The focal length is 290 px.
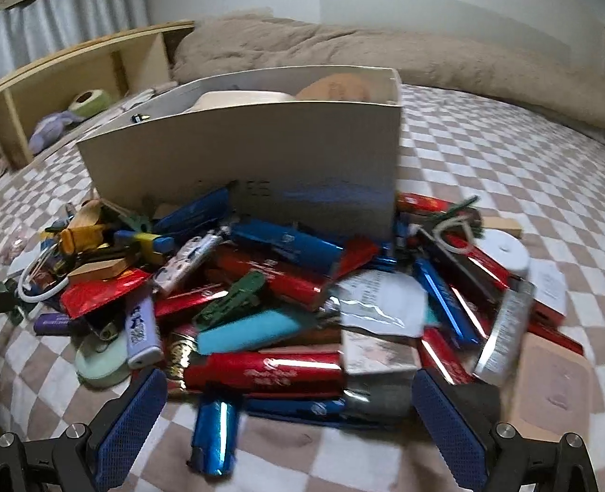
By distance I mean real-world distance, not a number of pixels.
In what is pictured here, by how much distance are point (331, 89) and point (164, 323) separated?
21.1cm

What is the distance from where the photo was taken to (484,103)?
0.68 metres

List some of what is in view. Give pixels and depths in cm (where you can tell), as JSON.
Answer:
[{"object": "cream box", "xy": [251, 149], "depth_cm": 19.2}, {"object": "checked bedcover", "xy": [548, 187]}, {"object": "shiny blue lighter", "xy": [216, 437], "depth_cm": 11.2}]

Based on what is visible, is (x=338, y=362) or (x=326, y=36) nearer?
(x=338, y=362)

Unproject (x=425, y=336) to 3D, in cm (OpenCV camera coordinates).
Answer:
(7.4, 5.1, 15.6)

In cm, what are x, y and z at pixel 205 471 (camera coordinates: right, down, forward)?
(-4.4, 10.0, 9.7)

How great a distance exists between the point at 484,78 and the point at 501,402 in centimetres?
100.1

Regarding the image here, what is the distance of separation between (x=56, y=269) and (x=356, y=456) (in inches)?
10.72

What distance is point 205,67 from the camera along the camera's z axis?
0.92 metres

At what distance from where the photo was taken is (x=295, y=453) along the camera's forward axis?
0.364 ft

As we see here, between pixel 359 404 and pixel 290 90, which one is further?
pixel 290 90

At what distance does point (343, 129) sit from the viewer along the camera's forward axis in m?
0.17

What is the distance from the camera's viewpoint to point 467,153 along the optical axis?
1.276ft

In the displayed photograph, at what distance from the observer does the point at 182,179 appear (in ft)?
0.73

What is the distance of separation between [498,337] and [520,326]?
0.062ft

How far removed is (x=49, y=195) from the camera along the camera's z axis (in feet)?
1.23

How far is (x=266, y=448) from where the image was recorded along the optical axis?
114mm
